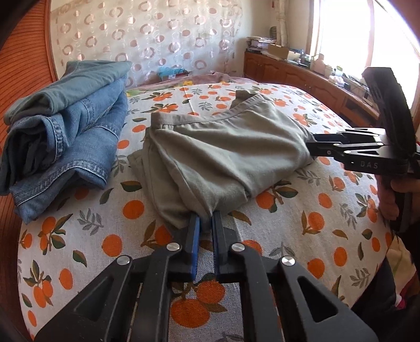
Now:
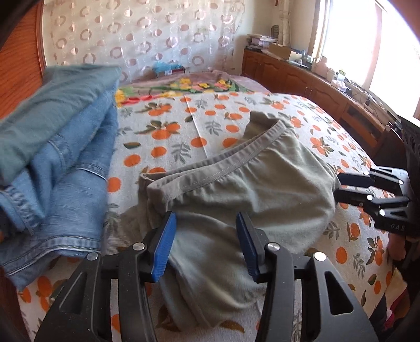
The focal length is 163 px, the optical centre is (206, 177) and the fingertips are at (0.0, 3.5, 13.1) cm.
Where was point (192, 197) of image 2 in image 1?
[180, 128]
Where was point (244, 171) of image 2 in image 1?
[224, 122]
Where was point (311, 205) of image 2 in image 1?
[281, 142]
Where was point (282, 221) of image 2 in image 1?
[256, 151]
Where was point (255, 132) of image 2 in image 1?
[237, 104]
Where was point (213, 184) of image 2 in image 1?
[198, 124]
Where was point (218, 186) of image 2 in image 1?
[201, 125]
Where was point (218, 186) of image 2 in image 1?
[201, 126]
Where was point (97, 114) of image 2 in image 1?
[113, 93]
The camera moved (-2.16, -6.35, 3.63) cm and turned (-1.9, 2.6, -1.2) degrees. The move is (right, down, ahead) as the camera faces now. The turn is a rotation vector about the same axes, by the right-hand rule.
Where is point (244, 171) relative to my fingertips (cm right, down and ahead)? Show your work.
Match in image 1: (224, 122)
Lens distortion: small
Without the rotation = (224, 122) rotated by (1.9, -2.6, 1.2) degrees = (218, 116)
Parallax in y = 116 - 171 = -55 px
Pixels from centre = 116 - 177 = -61 px
Depth = (focal length × move down - pixels from centre × move ahead) / parallax = (163 × (-6.35) - (-61) × 3.63) / (-55) = (-1035.05 - (-221.43)) / (-55) = -813.62 / (-55) = 14.8 cm
Right of the camera = (x - centre x) × depth / focal length = (244 - 206) × 14.8 / 163 = 3.5 cm
Down from the camera = (y - centre y) × depth / focal length = (171 - 177) × 14.8 / 163 = -0.5 cm
From the fingertips = (right, down, depth) - fingertips = (3.5, -0.5, 14.8) - (0.0, 3.5, 13.1) = (3.5, -4.0, 1.7) cm
Between the fingers? no
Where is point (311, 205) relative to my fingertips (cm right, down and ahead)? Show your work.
Match in image 1: (281, 142)
Lens distortion: too large to triangulate
Depth by eye ≈ 12.4 cm
Right of the camera ≈ 9.6 cm
Down from the camera ≈ 2.5 cm
From the fingertips = (right, down, depth) - fingertips = (9.6, 2.5, 12.4) - (0.0, 3.5, 13.1) = (9.6, -1.0, -0.7) cm
Between the fingers? no
